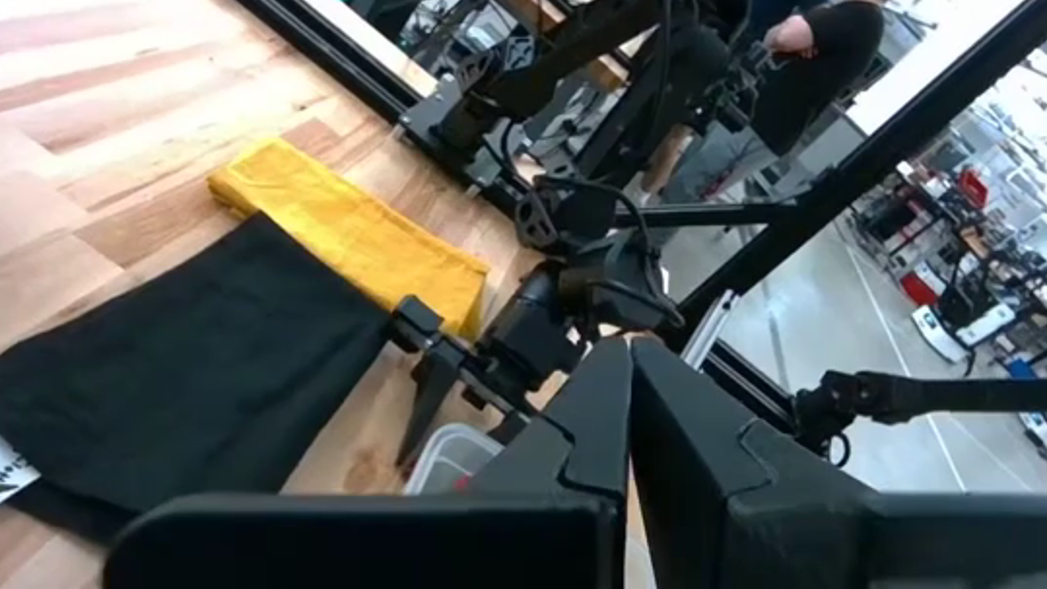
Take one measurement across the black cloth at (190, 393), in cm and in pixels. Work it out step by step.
Actual size: about 23.0 cm
Edges: (41, 474), (366, 299)
Apparent size = sqrt((366 - 41)^2 + (474 - 299)^2) = 369 px
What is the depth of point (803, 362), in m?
3.429
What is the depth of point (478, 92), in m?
0.713
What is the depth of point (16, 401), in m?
0.309
